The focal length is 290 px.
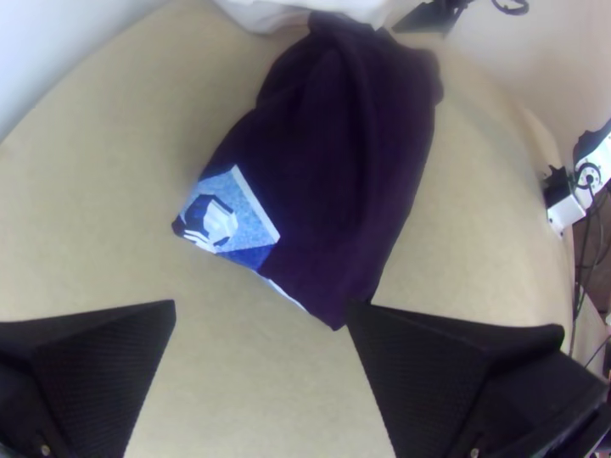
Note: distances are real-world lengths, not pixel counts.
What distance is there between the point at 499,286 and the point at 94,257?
37.5 centimetres

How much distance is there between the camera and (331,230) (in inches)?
6.67

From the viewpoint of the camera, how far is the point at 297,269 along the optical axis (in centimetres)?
16.9

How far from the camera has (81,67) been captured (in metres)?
0.231

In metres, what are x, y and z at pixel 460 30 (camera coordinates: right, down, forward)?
(0.409, -0.484, 0.528)

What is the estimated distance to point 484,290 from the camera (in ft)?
0.823

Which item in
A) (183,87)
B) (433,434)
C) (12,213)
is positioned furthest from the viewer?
(183,87)

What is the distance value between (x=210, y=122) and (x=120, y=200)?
0.105 m

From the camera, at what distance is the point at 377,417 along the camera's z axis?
18.5 centimetres

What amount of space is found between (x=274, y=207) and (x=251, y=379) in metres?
0.115

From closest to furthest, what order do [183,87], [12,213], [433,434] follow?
[433,434] → [12,213] → [183,87]

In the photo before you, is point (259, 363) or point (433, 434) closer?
point (433, 434)

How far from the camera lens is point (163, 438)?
142 millimetres

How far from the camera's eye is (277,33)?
0.317m

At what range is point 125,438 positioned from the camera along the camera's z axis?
5.9 centimetres

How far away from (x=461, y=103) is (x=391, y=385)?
423 mm

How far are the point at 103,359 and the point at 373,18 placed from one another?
501 mm

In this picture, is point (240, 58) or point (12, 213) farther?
point (240, 58)

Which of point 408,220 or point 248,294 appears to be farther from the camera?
point 408,220

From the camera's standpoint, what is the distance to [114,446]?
0.052 meters

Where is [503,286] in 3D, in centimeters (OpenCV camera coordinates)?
(21.8, 5.9, 26.0)

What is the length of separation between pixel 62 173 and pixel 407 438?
292 mm

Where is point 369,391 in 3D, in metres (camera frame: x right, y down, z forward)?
(0.052, 0.119, 0.191)
